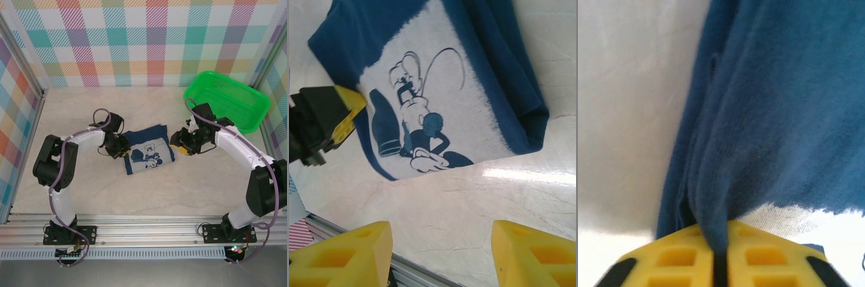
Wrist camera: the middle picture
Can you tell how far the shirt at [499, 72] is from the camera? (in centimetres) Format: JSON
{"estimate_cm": 17.5}

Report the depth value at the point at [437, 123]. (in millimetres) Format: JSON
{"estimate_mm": 208}

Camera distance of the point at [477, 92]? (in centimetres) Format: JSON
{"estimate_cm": 17.3}

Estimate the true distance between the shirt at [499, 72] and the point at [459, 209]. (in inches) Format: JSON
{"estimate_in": 6.6}

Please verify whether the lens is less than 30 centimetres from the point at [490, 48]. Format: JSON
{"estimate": true}

